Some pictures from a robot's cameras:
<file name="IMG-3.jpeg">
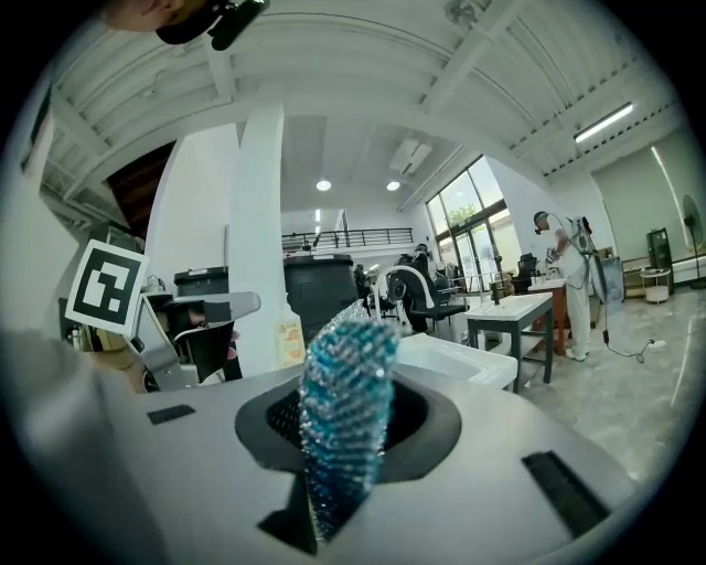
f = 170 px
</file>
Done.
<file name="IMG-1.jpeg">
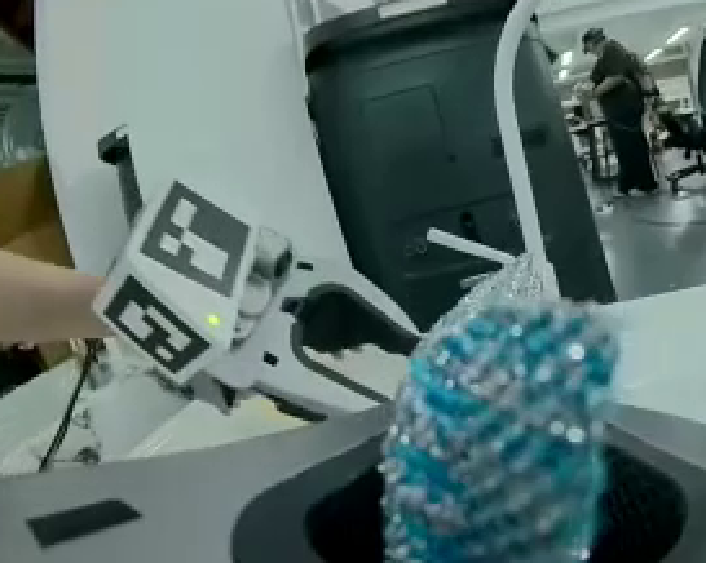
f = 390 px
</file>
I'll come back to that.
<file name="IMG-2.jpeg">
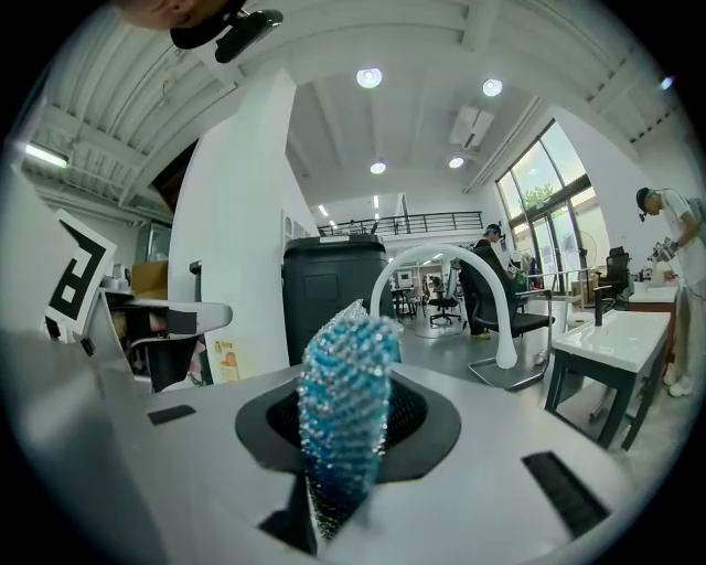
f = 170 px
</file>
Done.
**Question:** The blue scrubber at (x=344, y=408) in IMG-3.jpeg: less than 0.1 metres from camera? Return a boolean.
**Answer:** True

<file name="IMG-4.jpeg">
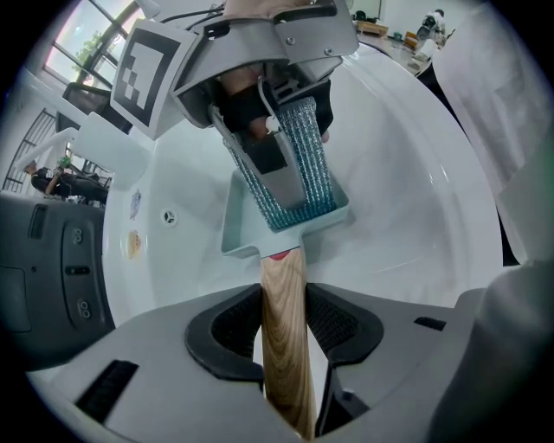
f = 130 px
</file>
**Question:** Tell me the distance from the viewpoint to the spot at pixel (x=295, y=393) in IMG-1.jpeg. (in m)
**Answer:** 0.24

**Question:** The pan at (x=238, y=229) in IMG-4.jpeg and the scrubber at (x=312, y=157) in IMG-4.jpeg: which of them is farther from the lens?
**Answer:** pan

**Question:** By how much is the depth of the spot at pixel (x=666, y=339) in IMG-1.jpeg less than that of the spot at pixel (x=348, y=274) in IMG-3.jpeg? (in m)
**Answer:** 0.86

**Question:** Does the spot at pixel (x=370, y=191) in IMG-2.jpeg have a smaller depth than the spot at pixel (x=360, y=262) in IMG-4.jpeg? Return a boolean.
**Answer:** False

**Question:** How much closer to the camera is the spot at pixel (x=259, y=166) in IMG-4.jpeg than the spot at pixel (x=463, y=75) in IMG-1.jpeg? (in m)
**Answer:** 0.59

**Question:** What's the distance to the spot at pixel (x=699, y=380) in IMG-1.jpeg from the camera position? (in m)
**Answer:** 0.24

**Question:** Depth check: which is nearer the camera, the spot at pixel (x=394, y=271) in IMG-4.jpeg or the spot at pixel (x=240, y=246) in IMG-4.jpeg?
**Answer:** spot at pixel (x=394, y=271) in IMG-4.jpeg

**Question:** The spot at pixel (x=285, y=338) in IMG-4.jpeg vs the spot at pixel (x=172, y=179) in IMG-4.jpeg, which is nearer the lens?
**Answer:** spot at pixel (x=285, y=338) in IMG-4.jpeg

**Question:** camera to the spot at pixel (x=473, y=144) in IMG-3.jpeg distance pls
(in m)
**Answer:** 1.51

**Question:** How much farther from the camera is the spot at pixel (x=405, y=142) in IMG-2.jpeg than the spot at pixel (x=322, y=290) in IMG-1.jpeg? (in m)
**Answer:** 3.56

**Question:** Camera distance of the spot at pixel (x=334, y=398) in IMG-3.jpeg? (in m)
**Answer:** 0.06

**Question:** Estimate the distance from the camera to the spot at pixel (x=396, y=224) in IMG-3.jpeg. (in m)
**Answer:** 6.55

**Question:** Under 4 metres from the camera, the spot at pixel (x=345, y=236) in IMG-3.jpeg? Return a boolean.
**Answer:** False

